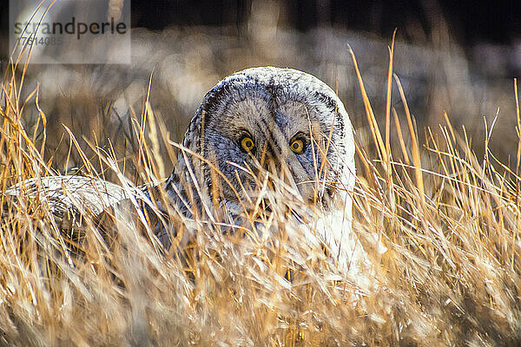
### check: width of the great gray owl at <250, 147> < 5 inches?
Nope.

